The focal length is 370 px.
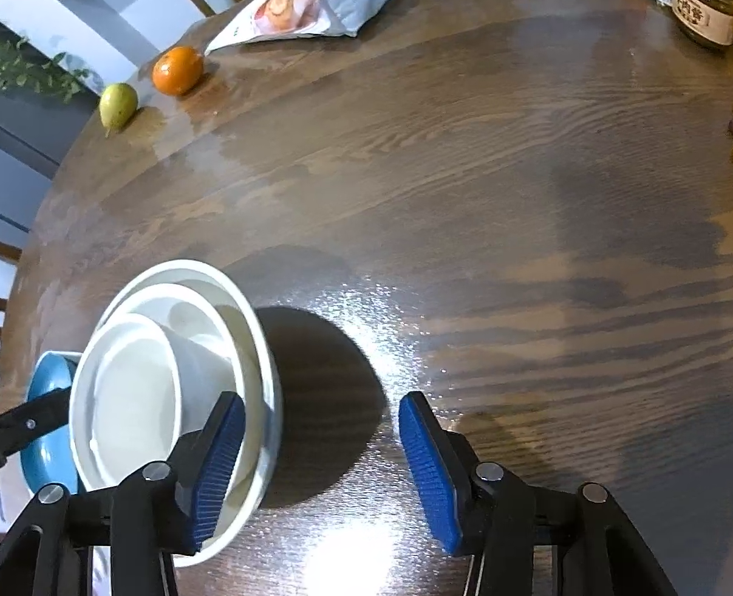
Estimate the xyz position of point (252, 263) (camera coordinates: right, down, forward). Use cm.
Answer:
(-6.8, -2.1, 21.7)

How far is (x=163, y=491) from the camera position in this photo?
6.6 centimetres

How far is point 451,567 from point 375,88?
0.280 m

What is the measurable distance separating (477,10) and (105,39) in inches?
52.62

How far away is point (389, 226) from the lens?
19.1cm

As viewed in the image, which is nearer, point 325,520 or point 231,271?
point 325,520

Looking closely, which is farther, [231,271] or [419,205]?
[231,271]

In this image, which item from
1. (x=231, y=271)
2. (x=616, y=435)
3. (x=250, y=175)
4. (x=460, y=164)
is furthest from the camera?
(x=250, y=175)

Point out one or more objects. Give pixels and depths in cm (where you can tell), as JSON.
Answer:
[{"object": "pear", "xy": [118, 104], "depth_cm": 35.4}, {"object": "wooden table", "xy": [476, 179], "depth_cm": 18.2}, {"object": "stacked white bowls", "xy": [172, 404]}]

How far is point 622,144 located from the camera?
15.7 cm

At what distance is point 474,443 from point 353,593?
90 mm

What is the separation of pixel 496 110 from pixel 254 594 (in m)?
0.300

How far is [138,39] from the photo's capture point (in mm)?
983

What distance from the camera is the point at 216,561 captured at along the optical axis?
159 millimetres

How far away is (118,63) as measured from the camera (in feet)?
3.087

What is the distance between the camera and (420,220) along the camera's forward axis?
0.610 feet

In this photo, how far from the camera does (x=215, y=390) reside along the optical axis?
129 millimetres

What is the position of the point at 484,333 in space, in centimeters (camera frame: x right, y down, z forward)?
(5.2, 1.5, 15.7)
